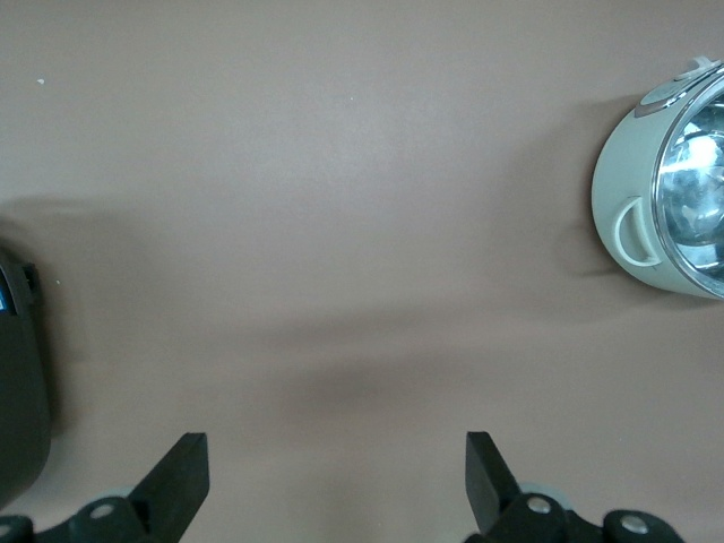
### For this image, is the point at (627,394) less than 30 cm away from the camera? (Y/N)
N.

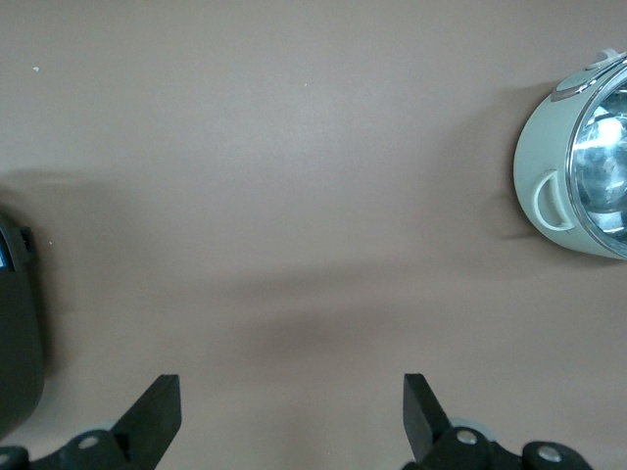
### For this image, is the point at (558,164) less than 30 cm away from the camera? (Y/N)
N.

